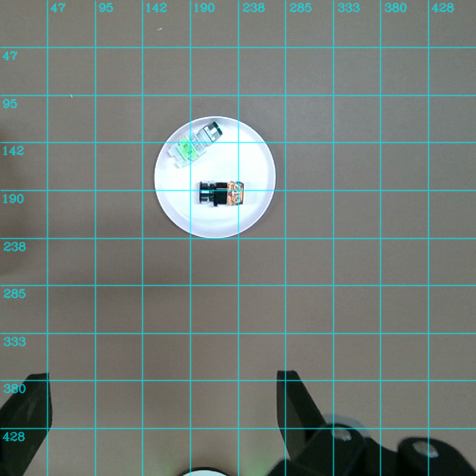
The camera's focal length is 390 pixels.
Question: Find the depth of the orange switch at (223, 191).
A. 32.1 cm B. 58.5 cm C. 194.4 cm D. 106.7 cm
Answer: B

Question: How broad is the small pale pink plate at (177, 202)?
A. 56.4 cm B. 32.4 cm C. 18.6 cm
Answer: C

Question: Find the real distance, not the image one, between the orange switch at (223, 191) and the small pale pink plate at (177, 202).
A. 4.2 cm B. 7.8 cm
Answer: B

